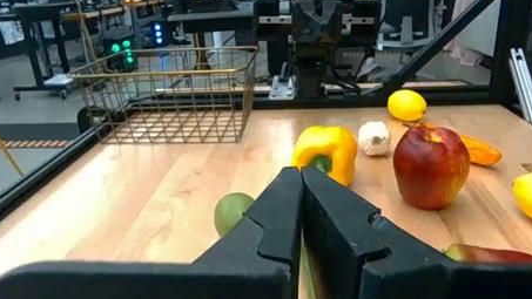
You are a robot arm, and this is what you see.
To be in line with the red apple near (431, 154), the fingertips should slide 153 mm right.
The forward distance from the fingertips along the gripper's pointing direction to the red apple near (431, 154) is 247 mm.
The straight-line distance between the gripper tips and the yellow pepper near (327, 143) is 325 mm.
